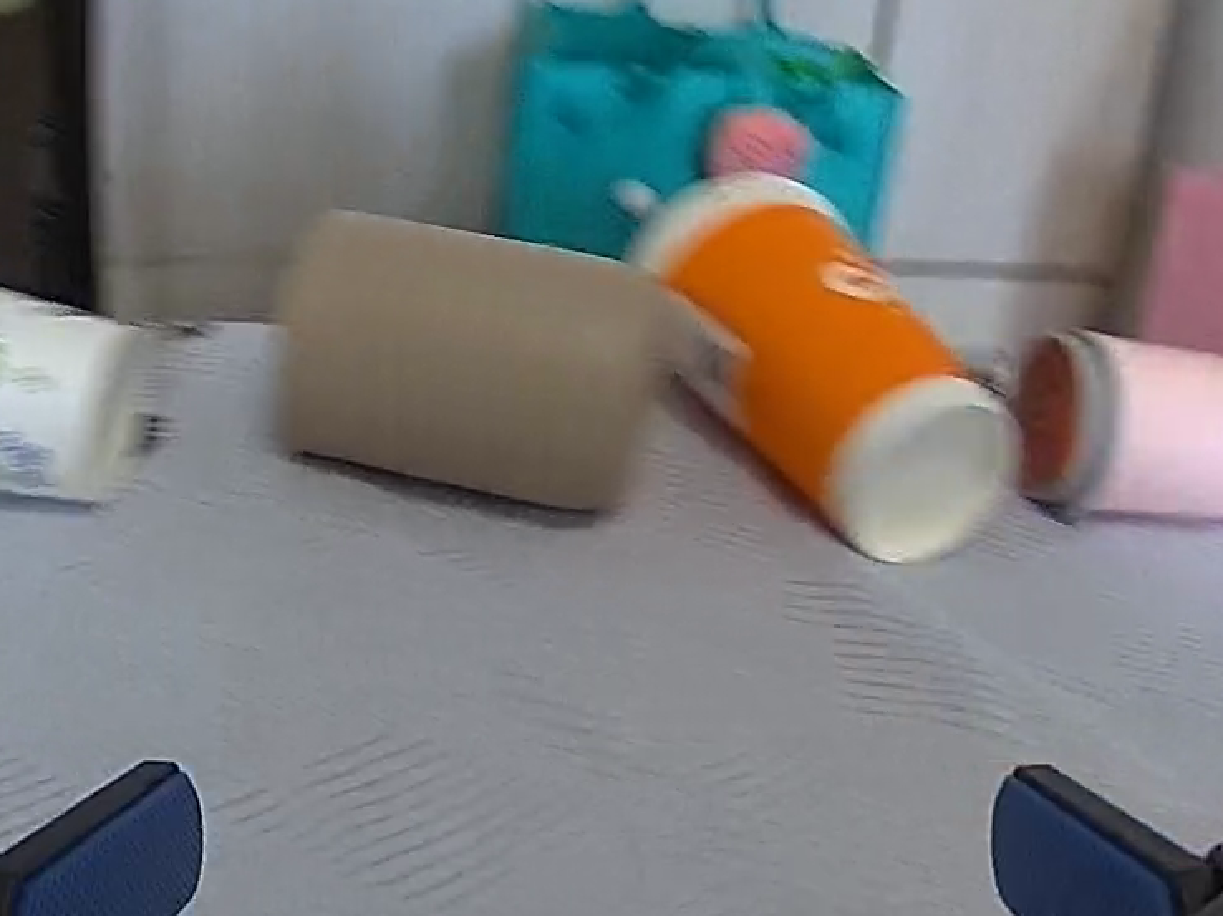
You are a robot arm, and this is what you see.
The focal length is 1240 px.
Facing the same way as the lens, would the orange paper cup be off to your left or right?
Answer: right
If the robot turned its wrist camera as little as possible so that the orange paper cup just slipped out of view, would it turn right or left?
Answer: left
